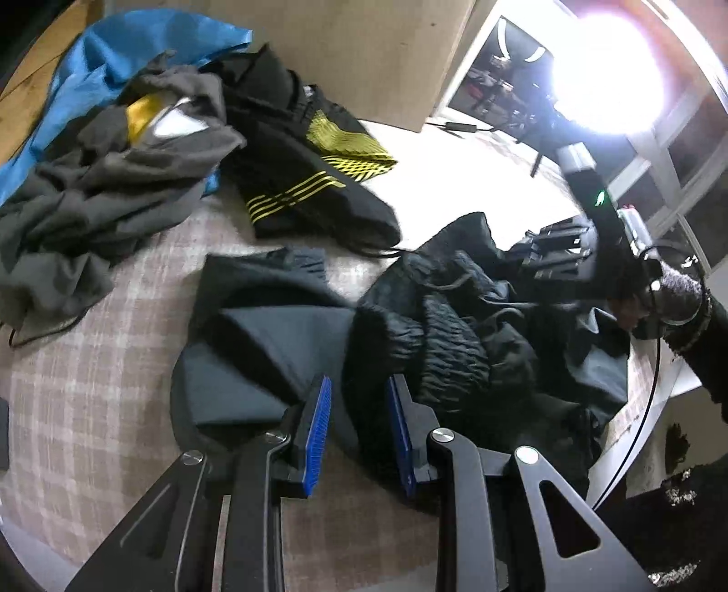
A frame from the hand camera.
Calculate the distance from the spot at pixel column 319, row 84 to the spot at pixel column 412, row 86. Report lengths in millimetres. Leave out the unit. 133
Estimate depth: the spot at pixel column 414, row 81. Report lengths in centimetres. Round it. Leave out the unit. 30
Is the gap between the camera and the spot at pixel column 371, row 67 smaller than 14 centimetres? no
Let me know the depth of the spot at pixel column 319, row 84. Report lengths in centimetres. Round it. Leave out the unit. 28
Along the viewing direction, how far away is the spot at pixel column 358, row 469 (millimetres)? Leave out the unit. 144
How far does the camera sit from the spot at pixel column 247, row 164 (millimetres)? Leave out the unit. 217
